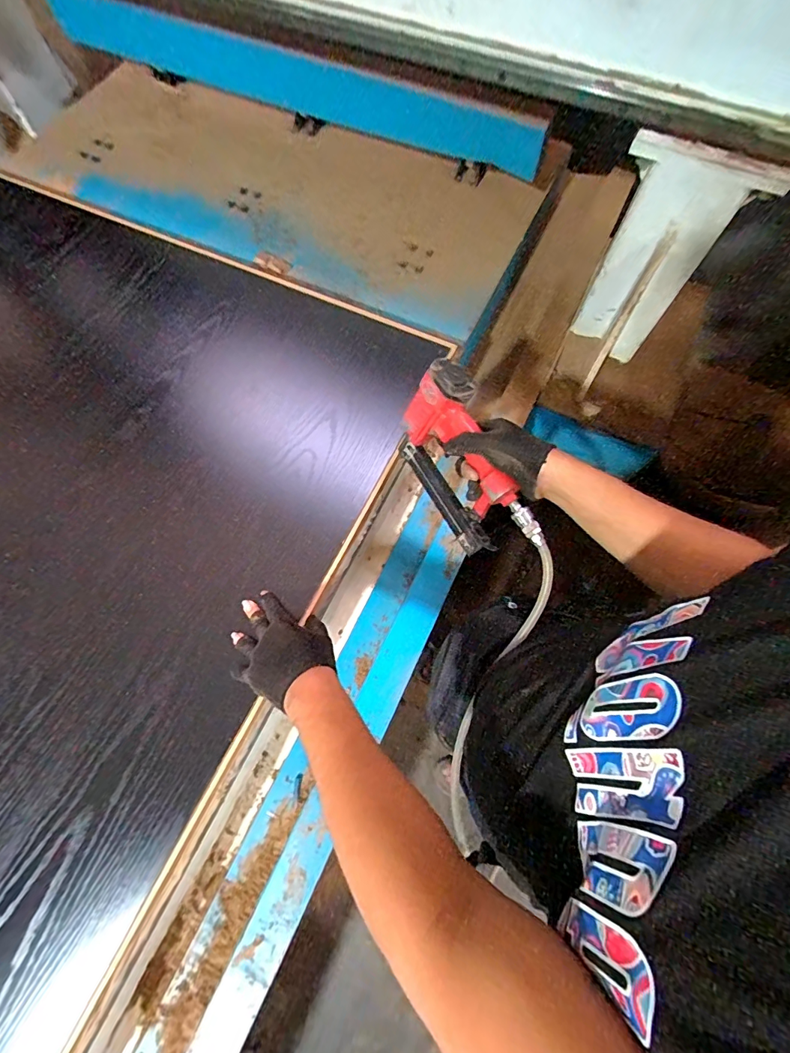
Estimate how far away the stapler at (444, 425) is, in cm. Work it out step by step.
Endpoints: (421, 380), (492, 549)
Physical span ~ 24.7 cm
Apparent span = sqrt((492 - 421)**2 + (549 - 380)**2) = 183 px
Focal length ~ 440 px
Depth = focal length * physical span / apparent span = 440 * 24.7 / 183 = 59.4 cm
